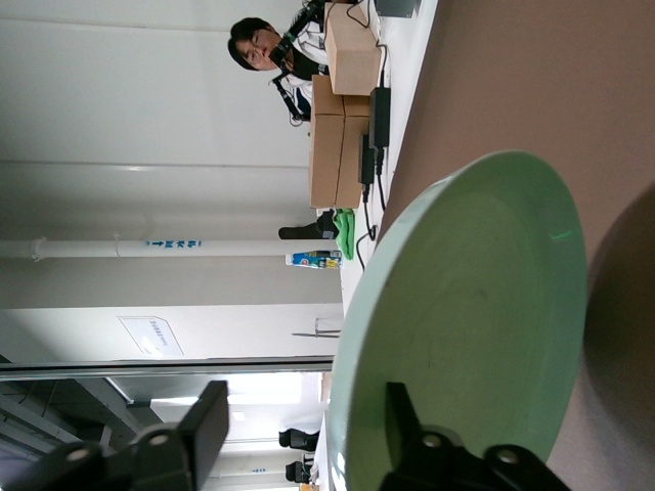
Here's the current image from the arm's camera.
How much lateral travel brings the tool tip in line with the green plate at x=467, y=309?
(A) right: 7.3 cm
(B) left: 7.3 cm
A
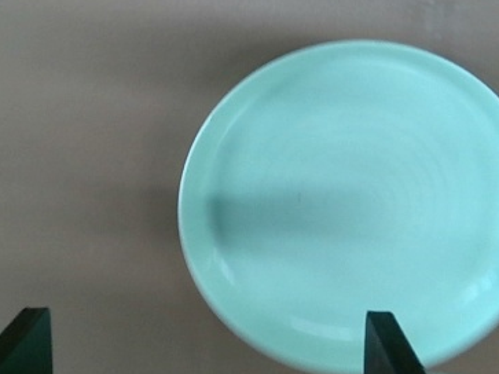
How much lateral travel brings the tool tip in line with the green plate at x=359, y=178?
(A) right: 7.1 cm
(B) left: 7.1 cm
A
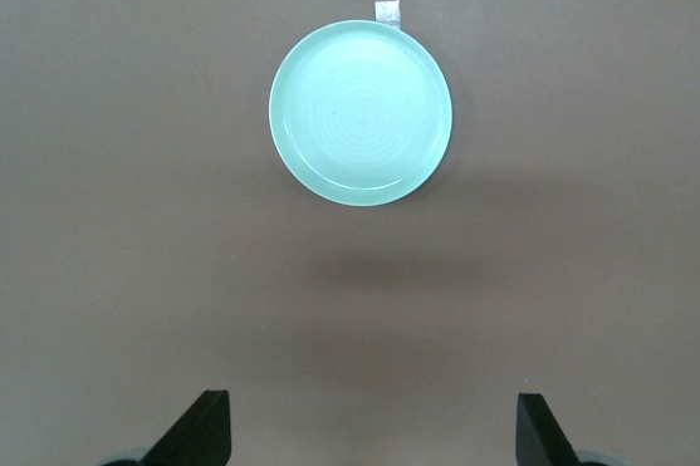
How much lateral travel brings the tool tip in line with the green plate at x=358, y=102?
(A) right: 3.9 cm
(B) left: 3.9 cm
B
